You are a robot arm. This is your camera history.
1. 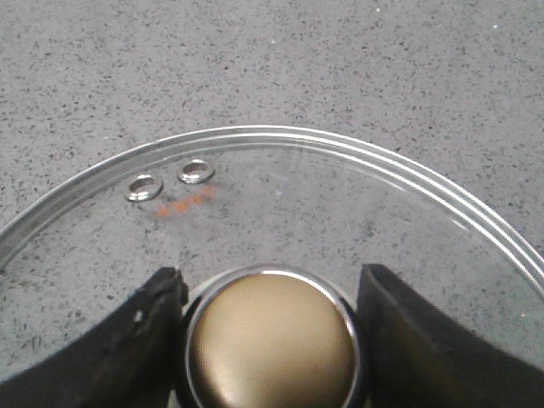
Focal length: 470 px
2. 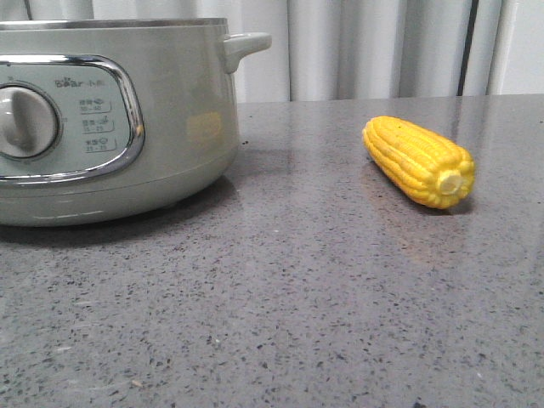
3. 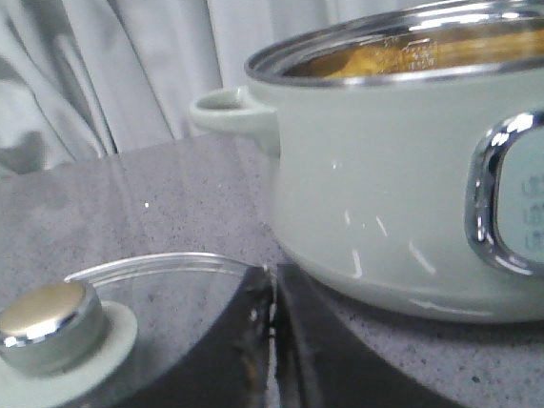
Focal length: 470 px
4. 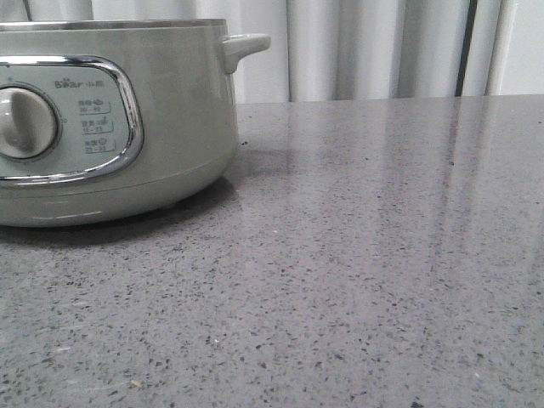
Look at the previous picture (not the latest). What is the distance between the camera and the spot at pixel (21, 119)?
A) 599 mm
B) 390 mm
A
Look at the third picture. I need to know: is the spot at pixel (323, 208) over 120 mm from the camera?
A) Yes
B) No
A
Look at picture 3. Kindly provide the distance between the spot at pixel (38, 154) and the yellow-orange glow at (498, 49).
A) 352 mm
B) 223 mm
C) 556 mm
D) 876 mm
C
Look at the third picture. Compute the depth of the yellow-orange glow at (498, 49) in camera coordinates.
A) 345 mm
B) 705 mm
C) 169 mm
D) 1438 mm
A
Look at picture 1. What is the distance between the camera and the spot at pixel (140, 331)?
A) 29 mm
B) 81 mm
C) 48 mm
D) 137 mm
B
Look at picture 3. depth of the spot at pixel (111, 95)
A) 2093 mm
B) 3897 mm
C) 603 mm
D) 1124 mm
C
